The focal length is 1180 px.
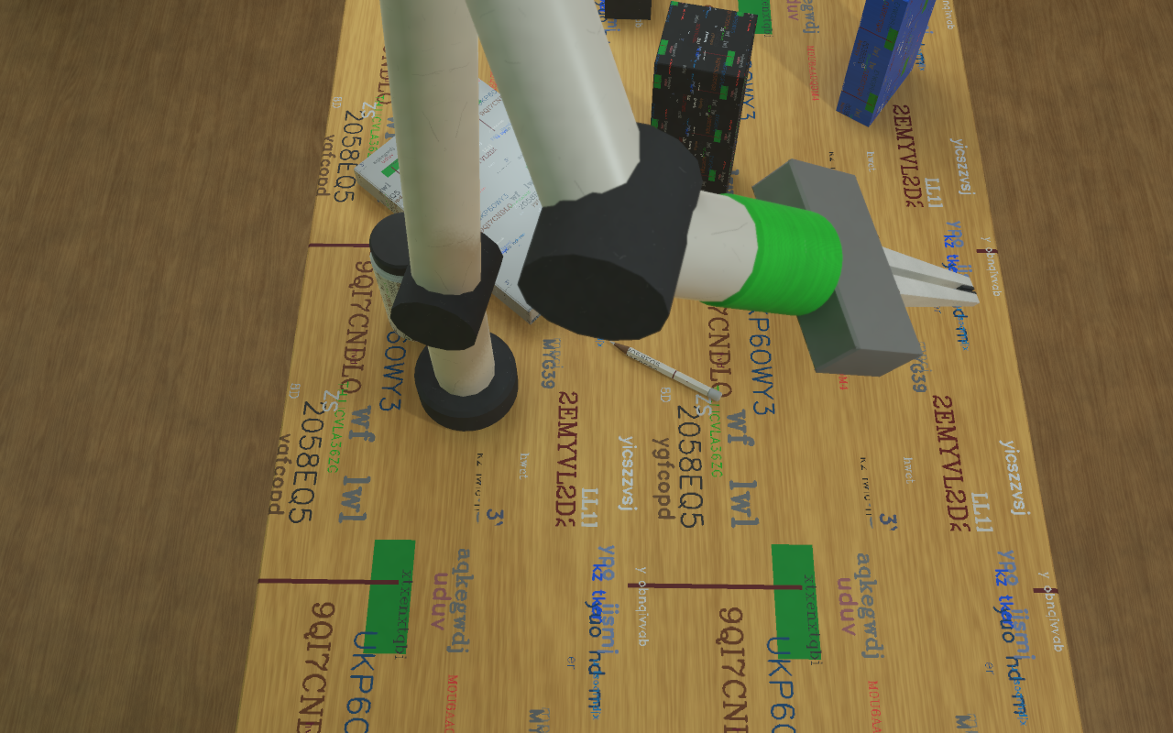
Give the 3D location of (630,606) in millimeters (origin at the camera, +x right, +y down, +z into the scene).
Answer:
(36, 193, 950)

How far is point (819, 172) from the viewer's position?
641 mm

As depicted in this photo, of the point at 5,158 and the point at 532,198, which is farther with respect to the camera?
the point at 5,158

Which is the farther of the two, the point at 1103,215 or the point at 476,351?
the point at 1103,215

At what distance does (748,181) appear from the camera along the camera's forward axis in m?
1.147

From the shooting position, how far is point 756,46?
1.229 meters

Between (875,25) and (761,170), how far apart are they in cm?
17.1

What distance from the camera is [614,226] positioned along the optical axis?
0.486 metres

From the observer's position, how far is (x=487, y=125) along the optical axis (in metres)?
1.153

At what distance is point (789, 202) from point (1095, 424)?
140.1cm

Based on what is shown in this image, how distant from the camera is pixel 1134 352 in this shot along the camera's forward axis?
1.894 metres

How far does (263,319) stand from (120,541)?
1.369 feet

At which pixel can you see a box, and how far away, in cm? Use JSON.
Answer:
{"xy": [703, 84], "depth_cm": 96.1}

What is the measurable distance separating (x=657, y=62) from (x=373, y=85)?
0.379 m

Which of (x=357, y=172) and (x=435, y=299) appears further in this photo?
(x=357, y=172)

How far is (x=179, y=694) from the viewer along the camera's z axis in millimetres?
1650

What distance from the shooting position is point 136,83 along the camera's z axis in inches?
85.53

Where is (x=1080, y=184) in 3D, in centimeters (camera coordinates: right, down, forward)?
(86.1, -31.7, 205.0)
